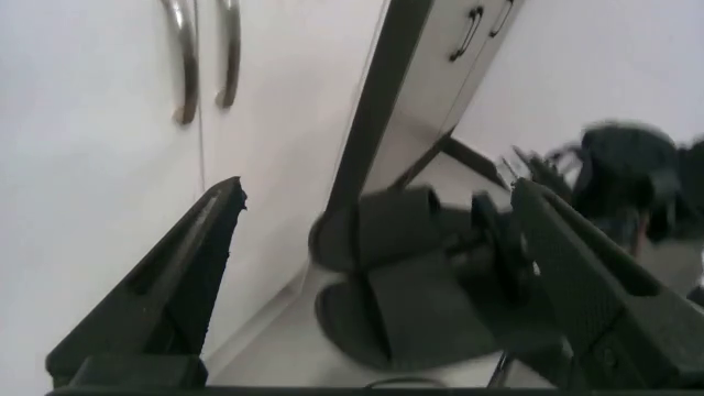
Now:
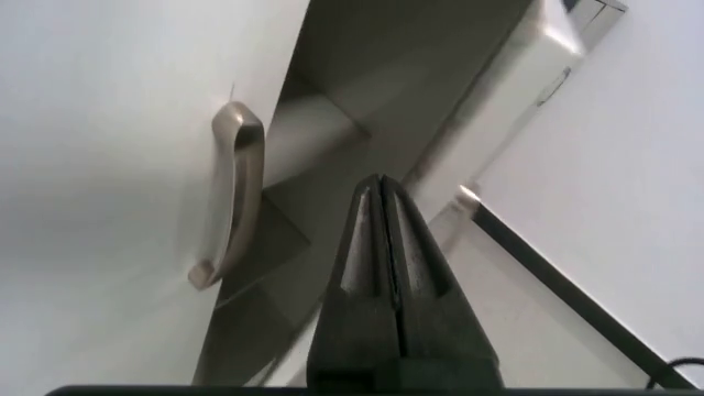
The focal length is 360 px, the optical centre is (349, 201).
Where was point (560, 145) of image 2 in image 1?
[525, 74]
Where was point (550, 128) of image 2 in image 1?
[513, 59]
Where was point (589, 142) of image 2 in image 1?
[550, 65]
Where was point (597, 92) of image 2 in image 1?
[549, 17]
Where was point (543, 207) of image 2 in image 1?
[522, 135]
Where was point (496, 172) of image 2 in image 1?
[473, 111]
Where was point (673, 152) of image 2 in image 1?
[626, 58]
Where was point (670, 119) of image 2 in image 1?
[617, 27]
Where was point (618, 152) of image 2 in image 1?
[578, 69]
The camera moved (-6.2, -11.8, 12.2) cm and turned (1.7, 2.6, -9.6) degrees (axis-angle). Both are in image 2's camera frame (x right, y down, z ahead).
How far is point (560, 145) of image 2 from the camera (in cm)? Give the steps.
Match in image 1: (525, 74)
Lens distortion: small
With the camera's turn undone = (525, 74) rotated by (-1.7, -2.6, 9.6) degrees = (521, 117)
Shift in x = 521 - 560 = -39 px
Pixels from centre = 521 - 349 = 172 px
Depth = (focal length * move right - pixels from centre * move ahead) / shift = (360 * (-6.2) - 172 * 12.2) / (-39) = (-2232 - 2098.4) / (-39) = -4330.4 / (-39) = 111.0 cm
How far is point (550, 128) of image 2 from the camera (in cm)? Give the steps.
Match in image 1: (513, 59)
Lens distortion: small
With the camera's turn undone = (513, 59) rotated by (-1.7, -2.6, 9.6) degrees = (512, 101)
Shift in x = 512 - 550 = -38 px
Pixels from centre = 512 - 349 = 163 px
Depth = (focal length * move right - pixels from centre * move ahead) / shift = (360 * (-6.2) - 163 * 12.2) / (-38) = (-2232 - 1988.6) / (-38) = -4220.6 / (-38) = 111.1 cm
